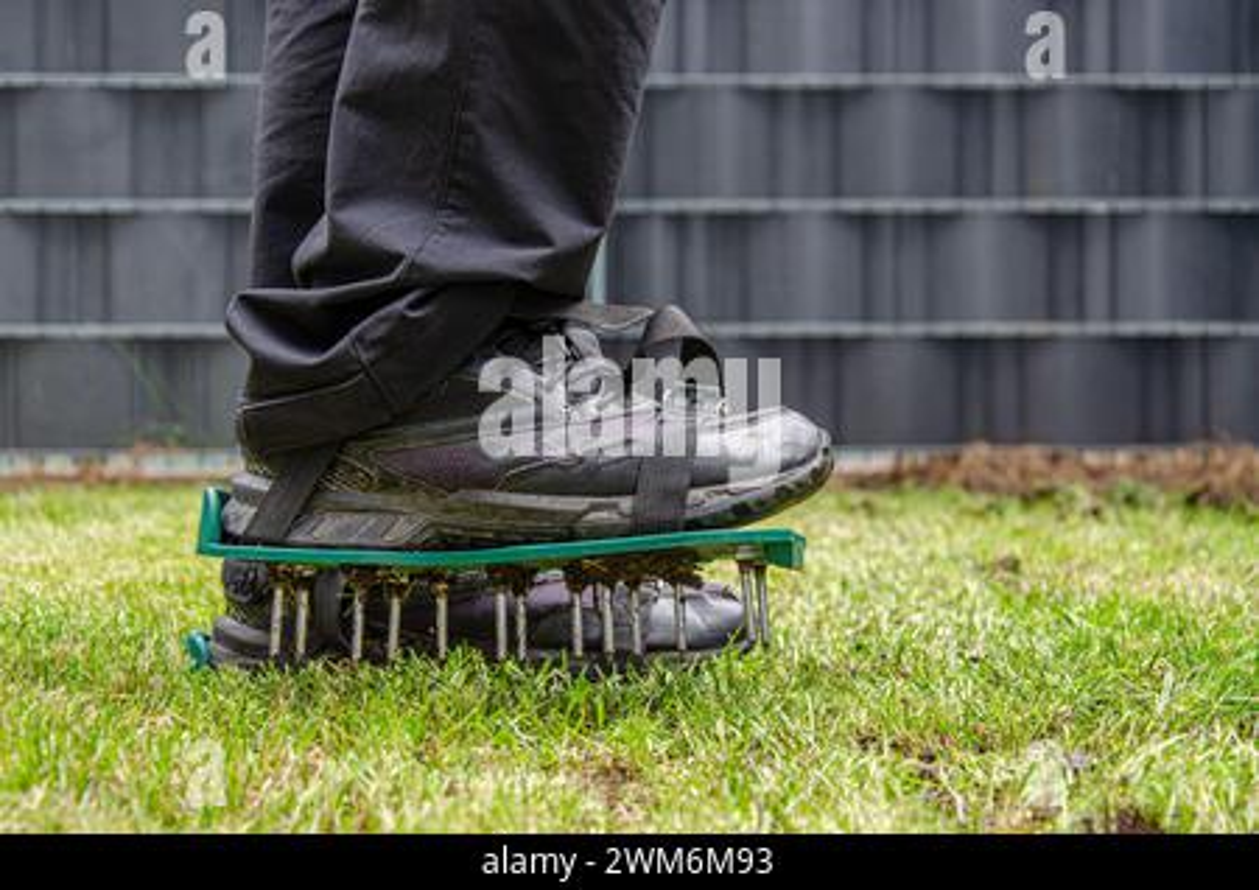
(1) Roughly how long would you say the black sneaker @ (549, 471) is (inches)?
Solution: I'd say 11.5 in.
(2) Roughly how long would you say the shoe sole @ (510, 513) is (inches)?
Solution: I'd say 11.8 in.
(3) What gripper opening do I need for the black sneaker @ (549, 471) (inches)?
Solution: Somewhere near 4.0 in.
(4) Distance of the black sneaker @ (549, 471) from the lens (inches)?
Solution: It's roughly 46.0 in from the lens.
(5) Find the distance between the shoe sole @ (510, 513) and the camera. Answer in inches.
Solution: I'd say 46.1 in.
